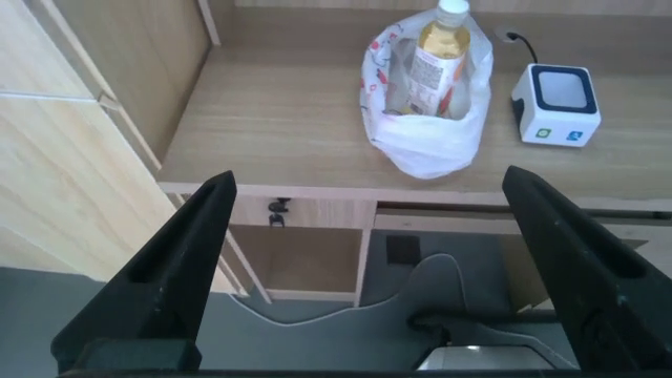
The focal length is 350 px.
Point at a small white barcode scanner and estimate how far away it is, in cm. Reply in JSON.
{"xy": [557, 109], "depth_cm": 48.0}
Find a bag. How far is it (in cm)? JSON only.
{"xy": [427, 145], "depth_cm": 43.6}
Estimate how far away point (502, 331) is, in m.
1.026
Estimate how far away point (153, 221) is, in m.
0.673
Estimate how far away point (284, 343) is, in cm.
102.2
